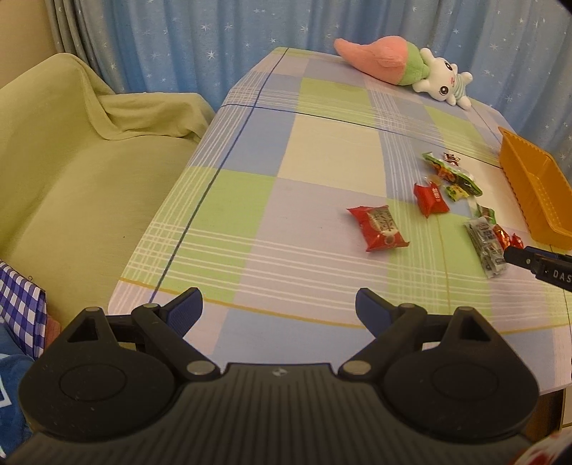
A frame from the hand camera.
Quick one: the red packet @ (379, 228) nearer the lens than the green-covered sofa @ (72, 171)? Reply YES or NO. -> YES
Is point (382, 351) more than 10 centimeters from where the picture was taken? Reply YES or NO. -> NO
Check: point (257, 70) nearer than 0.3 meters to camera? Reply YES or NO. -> NO
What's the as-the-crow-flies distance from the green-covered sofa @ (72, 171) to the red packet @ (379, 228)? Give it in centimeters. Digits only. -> 112.2
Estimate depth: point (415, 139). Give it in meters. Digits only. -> 0.425
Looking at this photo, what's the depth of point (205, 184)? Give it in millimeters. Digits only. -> 325
